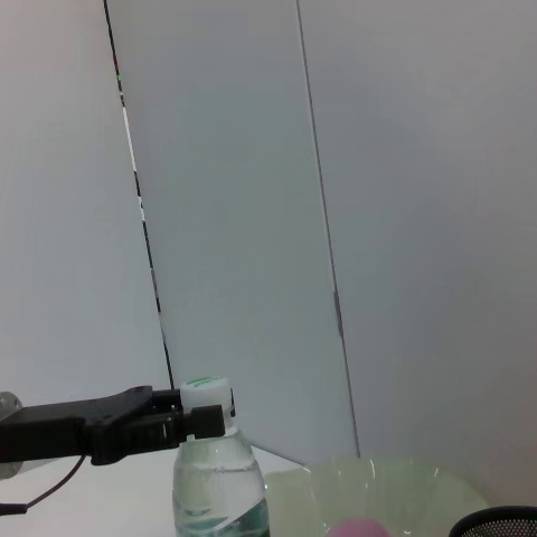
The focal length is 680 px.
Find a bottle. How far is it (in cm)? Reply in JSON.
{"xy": [219, 489], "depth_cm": 41.4}
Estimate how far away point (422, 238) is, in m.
0.572
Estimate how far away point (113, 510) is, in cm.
74.6
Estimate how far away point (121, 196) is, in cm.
98.4
